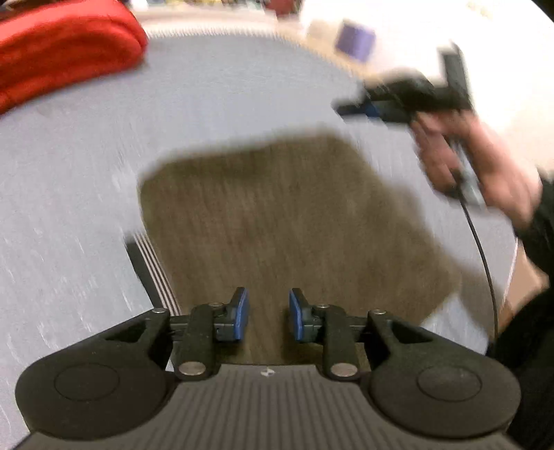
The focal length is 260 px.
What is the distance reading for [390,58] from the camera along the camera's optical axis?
101.0 cm

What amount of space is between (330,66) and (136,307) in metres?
1.135

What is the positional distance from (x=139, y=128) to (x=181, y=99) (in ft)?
0.448

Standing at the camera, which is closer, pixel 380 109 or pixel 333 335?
pixel 333 335

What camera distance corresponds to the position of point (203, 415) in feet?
0.142

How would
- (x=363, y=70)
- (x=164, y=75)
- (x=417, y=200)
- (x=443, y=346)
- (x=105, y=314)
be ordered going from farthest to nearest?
(x=363, y=70) > (x=164, y=75) > (x=417, y=200) > (x=105, y=314) > (x=443, y=346)

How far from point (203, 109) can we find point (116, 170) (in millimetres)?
211

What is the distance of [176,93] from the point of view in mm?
439

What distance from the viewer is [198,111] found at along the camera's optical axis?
401 millimetres

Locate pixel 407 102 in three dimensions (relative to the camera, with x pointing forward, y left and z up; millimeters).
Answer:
(207, -139, 134)

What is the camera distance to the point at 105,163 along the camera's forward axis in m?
0.274

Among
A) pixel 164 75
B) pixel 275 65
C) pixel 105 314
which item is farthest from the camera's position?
pixel 275 65

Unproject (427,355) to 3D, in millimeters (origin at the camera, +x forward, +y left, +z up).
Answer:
(59, -46, -35)

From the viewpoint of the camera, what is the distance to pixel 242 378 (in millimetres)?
58

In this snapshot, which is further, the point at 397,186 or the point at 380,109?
the point at 397,186

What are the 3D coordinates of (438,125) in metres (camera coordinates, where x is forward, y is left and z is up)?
(0.206, -0.174, 0.114)

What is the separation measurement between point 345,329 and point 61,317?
21.3cm

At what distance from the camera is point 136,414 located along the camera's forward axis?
0.129 ft

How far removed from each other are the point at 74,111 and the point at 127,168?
0.879ft

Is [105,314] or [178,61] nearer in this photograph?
[105,314]

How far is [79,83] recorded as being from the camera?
1.439 ft

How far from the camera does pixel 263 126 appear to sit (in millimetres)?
410

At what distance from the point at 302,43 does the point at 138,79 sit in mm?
956
